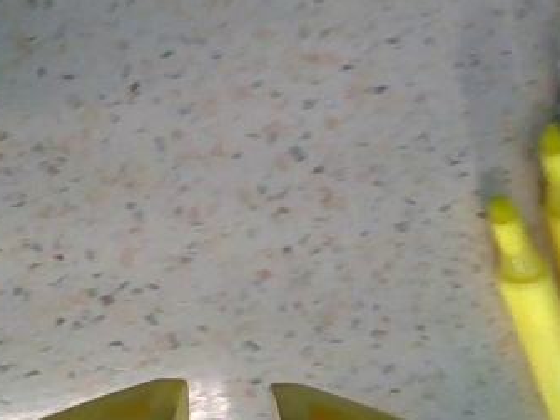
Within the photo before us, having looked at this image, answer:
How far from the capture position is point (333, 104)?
0.166m

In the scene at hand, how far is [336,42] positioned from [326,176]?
0.112ft

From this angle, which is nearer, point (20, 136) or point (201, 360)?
point (20, 136)

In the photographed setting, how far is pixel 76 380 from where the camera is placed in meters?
0.155

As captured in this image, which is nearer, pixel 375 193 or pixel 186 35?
pixel 186 35

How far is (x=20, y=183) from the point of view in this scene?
0.138 metres

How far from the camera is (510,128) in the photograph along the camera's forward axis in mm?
193

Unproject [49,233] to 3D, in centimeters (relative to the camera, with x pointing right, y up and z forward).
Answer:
(-5.2, -0.5, 14.3)

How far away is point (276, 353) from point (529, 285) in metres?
0.076

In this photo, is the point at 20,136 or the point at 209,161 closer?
the point at 20,136

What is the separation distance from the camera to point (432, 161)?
0.184m

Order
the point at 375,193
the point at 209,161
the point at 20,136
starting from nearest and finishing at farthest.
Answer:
the point at 20,136
the point at 209,161
the point at 375,193

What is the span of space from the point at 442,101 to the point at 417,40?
0.061ft

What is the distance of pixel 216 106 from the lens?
15.3 cm

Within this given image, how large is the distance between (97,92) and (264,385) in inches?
3.55

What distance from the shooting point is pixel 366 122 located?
6.77 inches

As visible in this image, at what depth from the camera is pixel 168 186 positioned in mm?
153

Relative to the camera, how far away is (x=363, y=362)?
0.628 feet

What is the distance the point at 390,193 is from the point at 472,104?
0.113 ft

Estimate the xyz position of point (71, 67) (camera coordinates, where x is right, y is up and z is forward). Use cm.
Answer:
(-4.5, 3.1, 13.6)

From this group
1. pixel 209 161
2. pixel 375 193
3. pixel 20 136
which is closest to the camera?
pixel 20 136

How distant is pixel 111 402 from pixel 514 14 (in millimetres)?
155

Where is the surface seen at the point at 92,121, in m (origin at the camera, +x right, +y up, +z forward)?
(-0.042, 0.020, 0.141)
